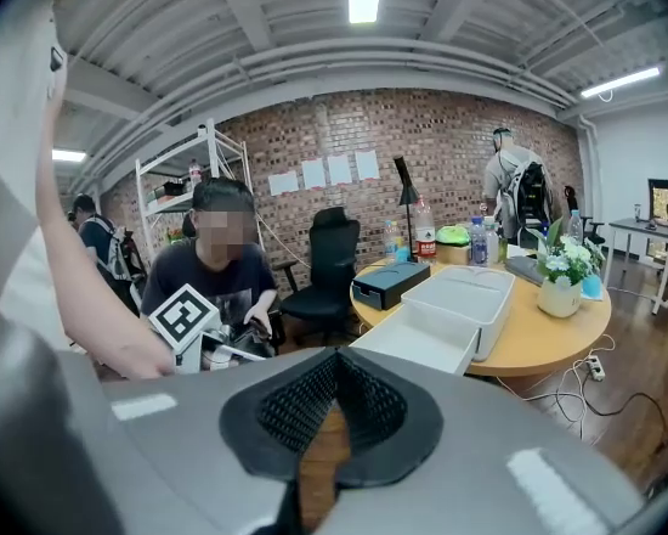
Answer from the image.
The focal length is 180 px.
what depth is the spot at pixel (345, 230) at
Approx. 1.55 m.
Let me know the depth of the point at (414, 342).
Approx. 0.35 m.
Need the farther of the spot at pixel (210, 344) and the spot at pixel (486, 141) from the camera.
The spot at pixel (486, 141).
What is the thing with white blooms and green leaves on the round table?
It's a bunch of flowers in a pale pot.
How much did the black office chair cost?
Can't tell from a photo.
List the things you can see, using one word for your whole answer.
Furniture.
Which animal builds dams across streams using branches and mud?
Beavers build dams from branches and mud.
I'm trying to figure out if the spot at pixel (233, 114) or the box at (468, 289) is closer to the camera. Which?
The box at (468, 289).
